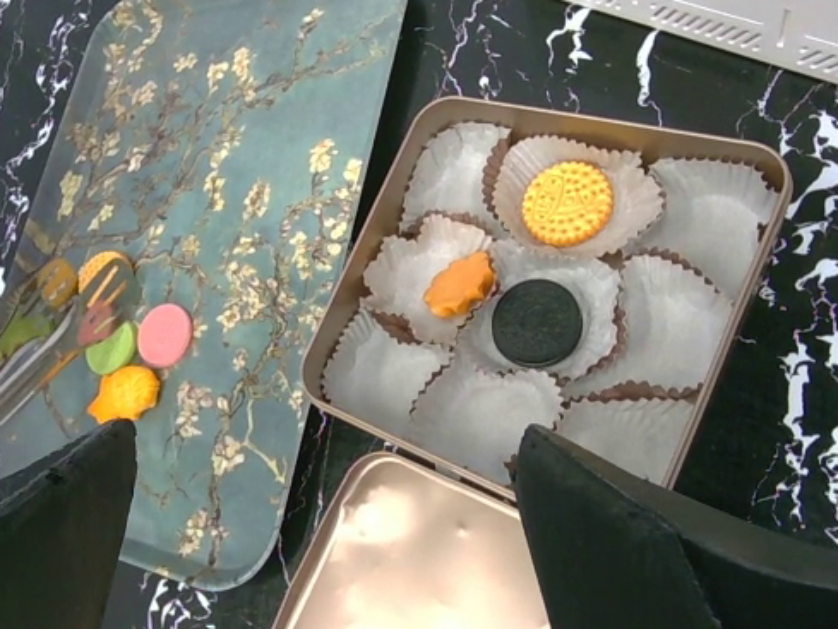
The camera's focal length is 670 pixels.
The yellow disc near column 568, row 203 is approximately 4.6 centimeters in width.
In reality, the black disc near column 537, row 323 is 4.6 centimeters wide.
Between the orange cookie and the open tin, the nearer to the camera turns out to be the open tin.
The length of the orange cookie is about 4.1 centimeters.
